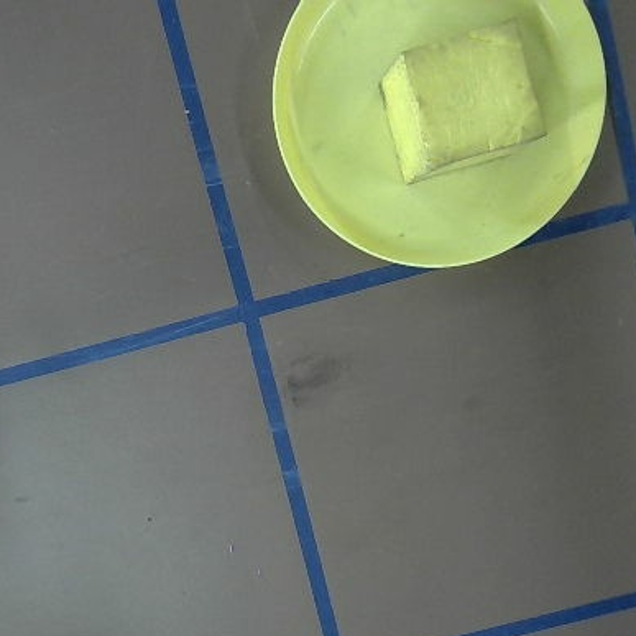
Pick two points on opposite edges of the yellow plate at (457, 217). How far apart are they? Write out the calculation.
Physical size ≈ 17.9 cm
Edge pixels: (276, 133), (599, 133)
Apparent size = 599 - 276 = 323 px
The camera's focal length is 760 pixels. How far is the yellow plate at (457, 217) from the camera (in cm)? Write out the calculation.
Distance = focal length · physical size / apparent size = 760 · 17.9 / 323 = 42.1 cm
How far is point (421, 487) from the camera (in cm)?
47.0
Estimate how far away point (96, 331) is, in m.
0.46
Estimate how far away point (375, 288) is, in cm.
45.2
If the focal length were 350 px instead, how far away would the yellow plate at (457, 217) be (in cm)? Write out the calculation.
Distance = focal length · physical size / apparent size = 350 · 17.9 / 323 = 19.4 cm
